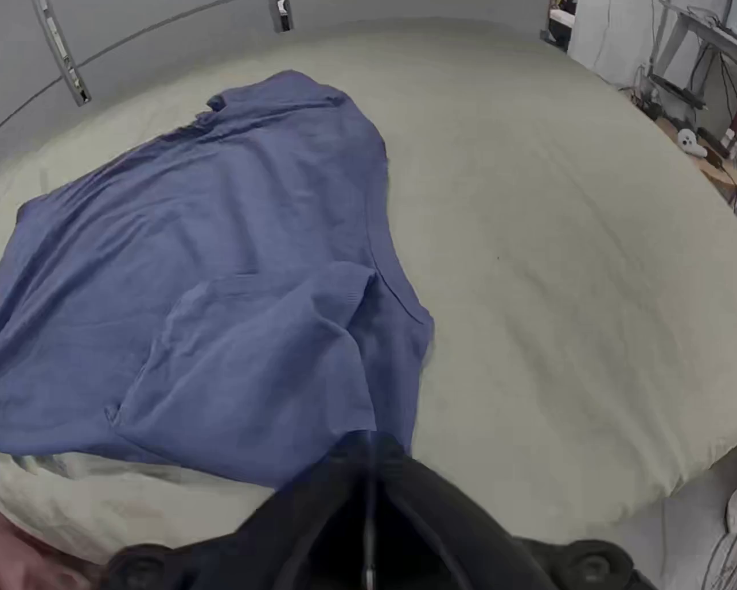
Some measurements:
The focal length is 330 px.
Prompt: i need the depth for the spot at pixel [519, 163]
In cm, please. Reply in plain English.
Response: The camera is 32.0 cm from the spot at pixel [519, 163].

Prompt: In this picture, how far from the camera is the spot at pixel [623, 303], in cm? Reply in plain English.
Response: Around 22.5 cm.

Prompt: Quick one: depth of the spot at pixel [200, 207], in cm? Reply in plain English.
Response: Looks like 31.1 cm.

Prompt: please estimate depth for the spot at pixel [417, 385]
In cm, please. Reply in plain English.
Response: I'd estimate 20.3 cm.

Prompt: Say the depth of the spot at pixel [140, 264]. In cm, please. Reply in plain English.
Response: Roughly 27.7 cm from the viewpoint.

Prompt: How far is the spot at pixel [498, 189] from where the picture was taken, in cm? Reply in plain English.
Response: 29.8 cm.

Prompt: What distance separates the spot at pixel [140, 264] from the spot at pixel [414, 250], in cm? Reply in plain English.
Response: About 26.9 cm, straight-line.

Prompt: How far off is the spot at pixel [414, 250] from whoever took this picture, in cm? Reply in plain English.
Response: About 26.3 cm.

